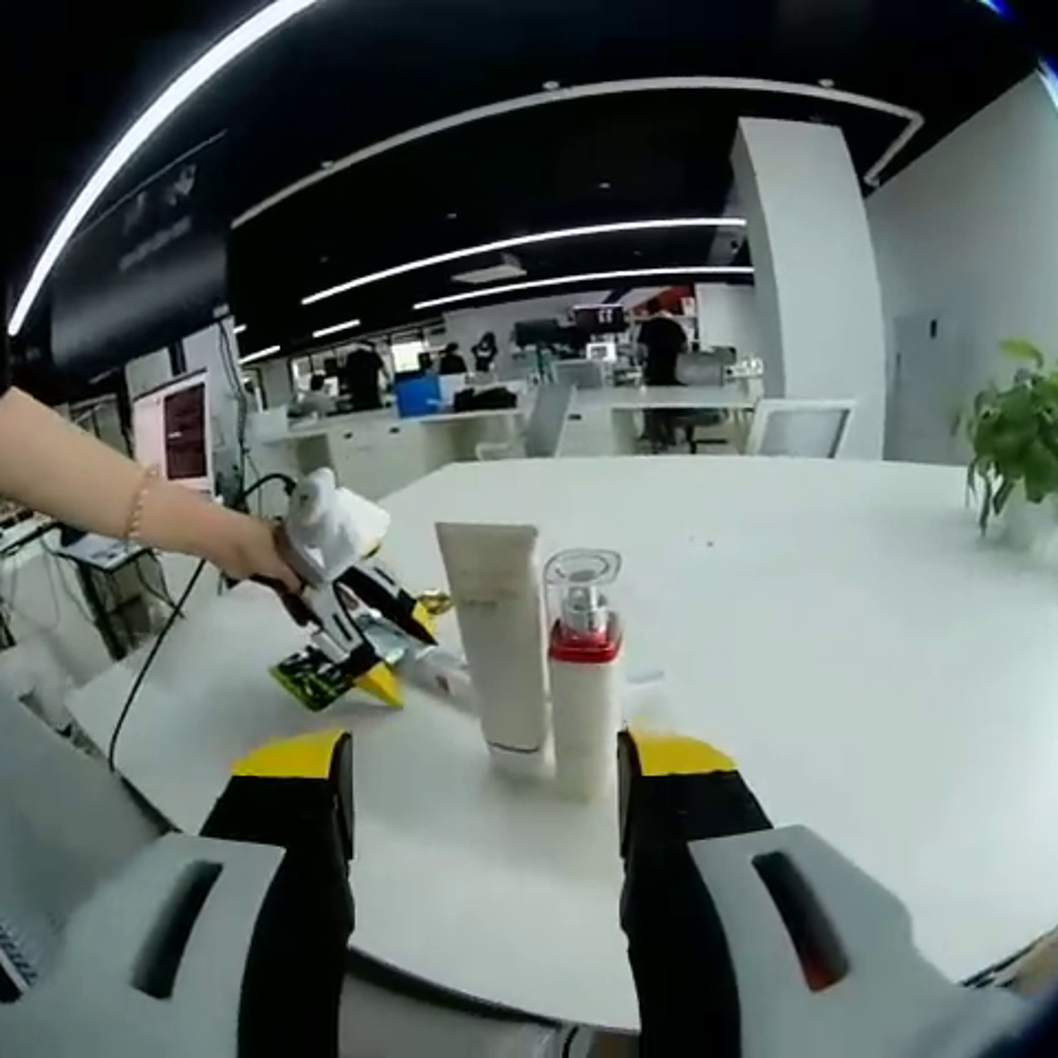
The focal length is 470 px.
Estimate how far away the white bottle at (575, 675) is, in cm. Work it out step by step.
Real span ≈ 3.8 cm
Endpoints: (549, 675), (620, 675)
Span in the image = 620 − 549 = 71 px
Depth = focal length × real span / span in the image = 470 × 3.8 / 71 = 25.2 cm
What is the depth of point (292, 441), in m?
3.65
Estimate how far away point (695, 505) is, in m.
0.76
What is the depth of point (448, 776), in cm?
30.9
